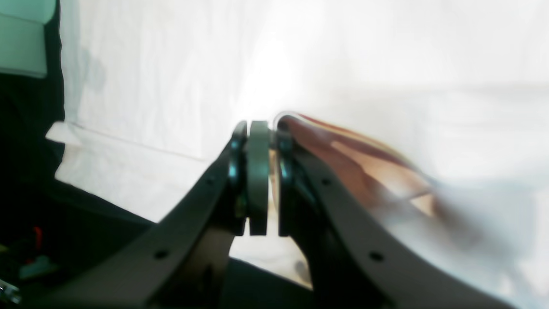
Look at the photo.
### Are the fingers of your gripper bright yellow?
No, they're black.

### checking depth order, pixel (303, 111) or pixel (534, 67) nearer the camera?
pixel (534, 67)

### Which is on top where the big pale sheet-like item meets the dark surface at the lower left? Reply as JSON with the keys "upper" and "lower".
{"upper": "white fabric", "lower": "dark surface"}

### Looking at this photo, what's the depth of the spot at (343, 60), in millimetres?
197

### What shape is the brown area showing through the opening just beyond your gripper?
It is a long, narrow shape that tapers toward a point on the right.

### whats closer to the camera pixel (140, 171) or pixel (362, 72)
pixel (362, 72)

